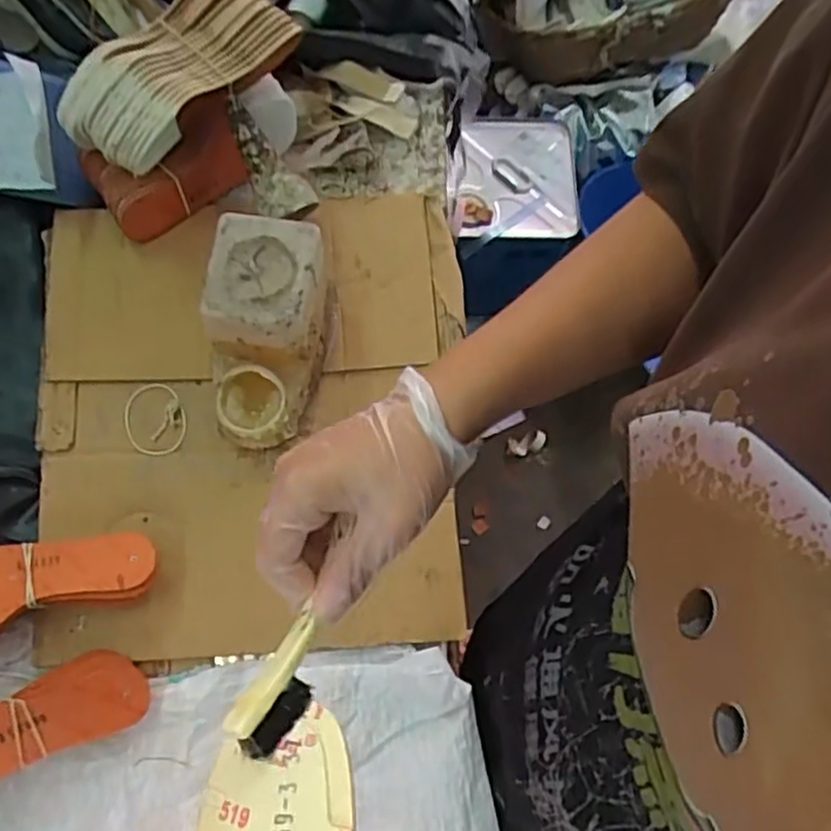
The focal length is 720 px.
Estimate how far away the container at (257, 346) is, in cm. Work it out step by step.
Edges: (264, 216), (264, 450)
Actual size ≈ 23.7 cm
Apparent size = 450 - 216 = 234 px
Distance = focal length × actual size / apparent size = 720 × 23.7 / 234 = 72.9 cm
